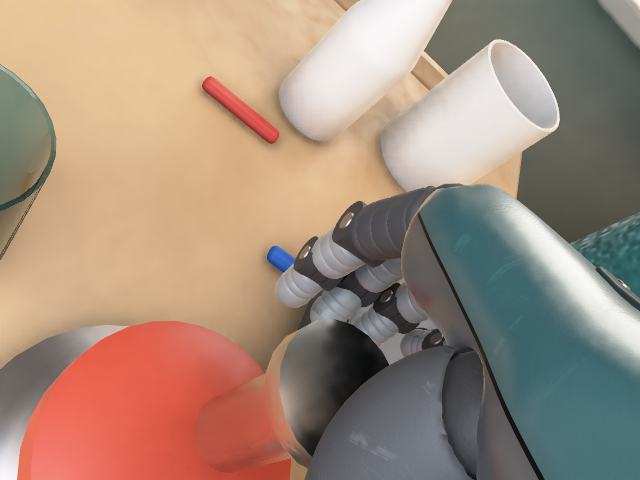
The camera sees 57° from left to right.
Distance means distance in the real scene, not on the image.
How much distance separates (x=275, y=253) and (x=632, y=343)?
27.4 cm

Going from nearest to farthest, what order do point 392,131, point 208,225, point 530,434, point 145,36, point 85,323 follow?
1. point 530,434
2. point 85,323
3. point 208,225
4. point 145,36
5. point 392,131

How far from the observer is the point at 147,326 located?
0.20 meters

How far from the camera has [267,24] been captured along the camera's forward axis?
1.456 ft

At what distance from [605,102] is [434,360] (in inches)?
46.05

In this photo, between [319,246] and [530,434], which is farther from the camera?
[319,246]

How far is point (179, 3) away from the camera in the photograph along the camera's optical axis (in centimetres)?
39.6

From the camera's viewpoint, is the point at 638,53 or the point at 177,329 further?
the point at 638,53

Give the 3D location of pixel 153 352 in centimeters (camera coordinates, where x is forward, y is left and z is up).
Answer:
(19.8, 5.6, -3.8)

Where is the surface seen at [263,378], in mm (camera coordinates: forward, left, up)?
(144, 14, -34)

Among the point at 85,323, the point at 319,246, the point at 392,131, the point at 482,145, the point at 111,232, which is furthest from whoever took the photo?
the point at 392,131

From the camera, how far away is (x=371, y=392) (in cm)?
10.4

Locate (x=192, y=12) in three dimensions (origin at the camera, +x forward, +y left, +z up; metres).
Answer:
(0.400, 0.087, 0.156)

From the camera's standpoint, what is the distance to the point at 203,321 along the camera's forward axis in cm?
30.8

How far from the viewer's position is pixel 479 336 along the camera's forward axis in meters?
0.10

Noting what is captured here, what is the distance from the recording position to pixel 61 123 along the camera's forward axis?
12.06 inches

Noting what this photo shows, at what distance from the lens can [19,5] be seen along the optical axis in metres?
0.32

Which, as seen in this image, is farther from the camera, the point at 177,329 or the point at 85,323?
the point at 85,323

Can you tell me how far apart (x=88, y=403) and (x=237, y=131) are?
0.23 metres

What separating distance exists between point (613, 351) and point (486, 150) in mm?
348

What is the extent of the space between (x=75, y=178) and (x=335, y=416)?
235 mm

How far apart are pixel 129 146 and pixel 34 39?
7.6cm

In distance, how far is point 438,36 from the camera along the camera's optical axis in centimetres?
111.6
